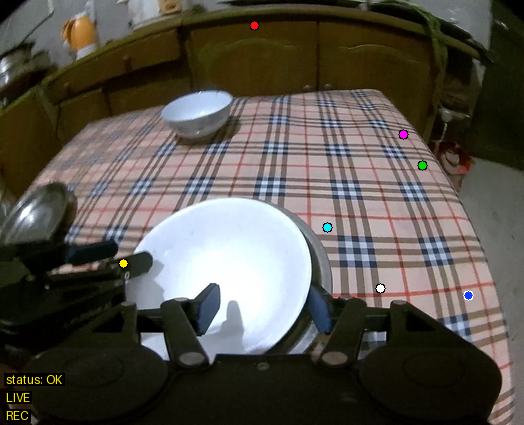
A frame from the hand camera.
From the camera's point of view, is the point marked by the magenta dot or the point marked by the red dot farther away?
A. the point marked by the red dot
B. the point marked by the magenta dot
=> A. the point marked by the red dot
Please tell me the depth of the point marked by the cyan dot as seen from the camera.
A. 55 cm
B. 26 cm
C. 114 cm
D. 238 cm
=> B. 26 cm
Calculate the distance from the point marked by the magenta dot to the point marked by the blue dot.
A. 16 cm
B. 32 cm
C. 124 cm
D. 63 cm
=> B. 32 cm
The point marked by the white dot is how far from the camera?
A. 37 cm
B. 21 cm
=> B. 21 cm
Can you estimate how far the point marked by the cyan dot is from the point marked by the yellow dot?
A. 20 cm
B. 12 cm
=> A. 20 cm
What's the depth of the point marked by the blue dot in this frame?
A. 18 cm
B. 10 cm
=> A. 18 cm
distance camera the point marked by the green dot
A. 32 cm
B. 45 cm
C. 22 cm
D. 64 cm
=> A. 32 cm
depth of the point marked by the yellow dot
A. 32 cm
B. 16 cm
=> B. 16 cm
